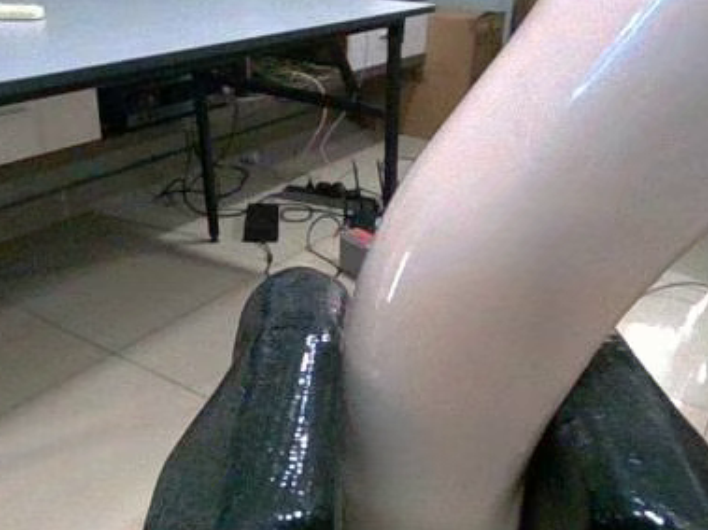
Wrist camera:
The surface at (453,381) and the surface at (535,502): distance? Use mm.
Looks like 16 millimeters.

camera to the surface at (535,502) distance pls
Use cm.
Roughly 7.0 centimeters from the viewpoint.

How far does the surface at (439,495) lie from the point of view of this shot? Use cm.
It's 7.0 centimeters away.

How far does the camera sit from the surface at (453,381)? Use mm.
Roughly 64 millimeters.

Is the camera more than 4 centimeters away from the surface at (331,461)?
yes

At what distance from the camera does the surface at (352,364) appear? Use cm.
Somewhere near 7.1 centimeters.

